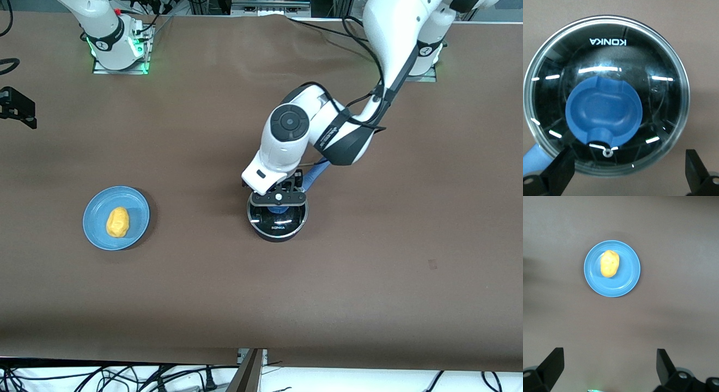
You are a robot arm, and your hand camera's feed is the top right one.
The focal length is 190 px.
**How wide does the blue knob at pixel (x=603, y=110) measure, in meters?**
Around 0.063 metres.

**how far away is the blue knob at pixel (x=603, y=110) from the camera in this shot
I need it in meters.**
Around 0.160 metres.

